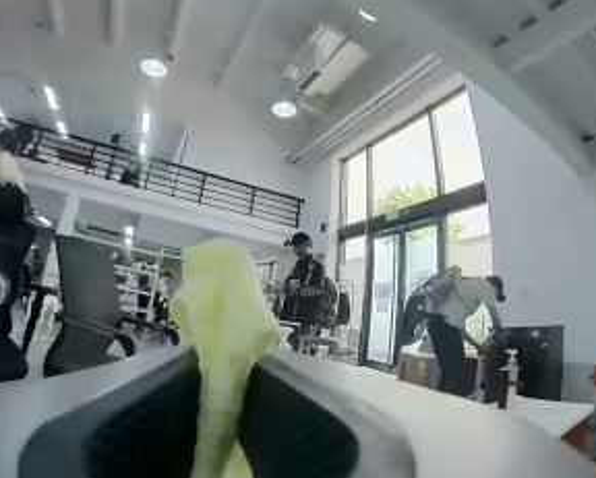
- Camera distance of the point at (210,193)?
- ~6.63 m
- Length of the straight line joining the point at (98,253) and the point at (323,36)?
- ~4.97 m
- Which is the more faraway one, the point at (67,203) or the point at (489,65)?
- the point at (67,203)
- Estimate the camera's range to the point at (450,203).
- ~4.71 m
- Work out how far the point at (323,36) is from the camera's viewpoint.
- ~4.60 m
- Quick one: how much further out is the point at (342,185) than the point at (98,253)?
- ~5.65 m
